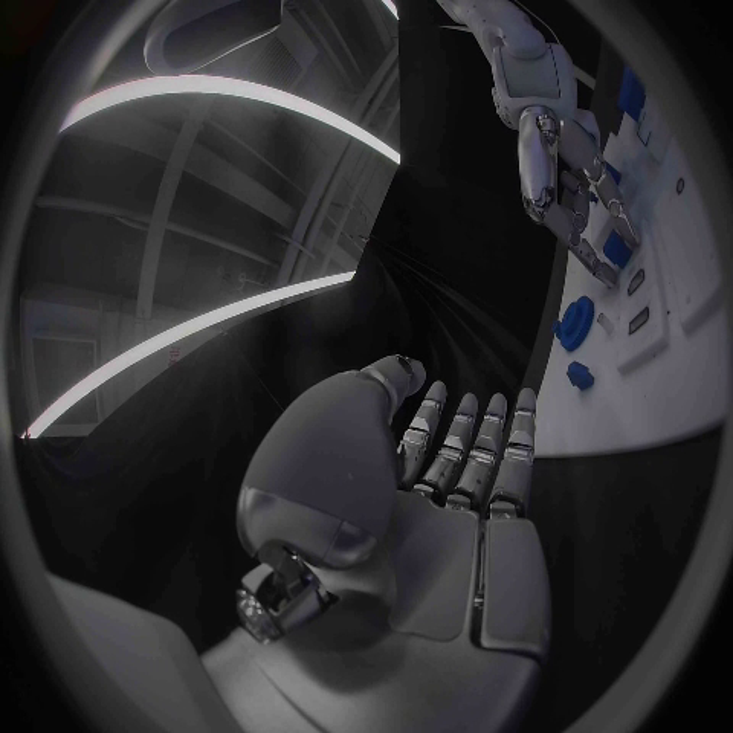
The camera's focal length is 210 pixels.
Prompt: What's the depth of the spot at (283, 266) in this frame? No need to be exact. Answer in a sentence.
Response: Judging by eye, the spot at (283, 266) is 2.5 m from the camera.

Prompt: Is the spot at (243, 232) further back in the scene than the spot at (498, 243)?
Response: yes

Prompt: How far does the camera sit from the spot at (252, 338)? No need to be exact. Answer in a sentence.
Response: The spot at (252, 338) appears at a camera distance of 0.8 m.

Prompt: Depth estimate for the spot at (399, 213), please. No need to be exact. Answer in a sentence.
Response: From where the picture was taken, the spot at (399, 213) is about 1.4 m away.

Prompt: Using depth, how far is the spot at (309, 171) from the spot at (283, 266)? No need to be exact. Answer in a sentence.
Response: The distance separating the spot at (309, 171) and the spot at (283, 266) is roughly 1.0 m.

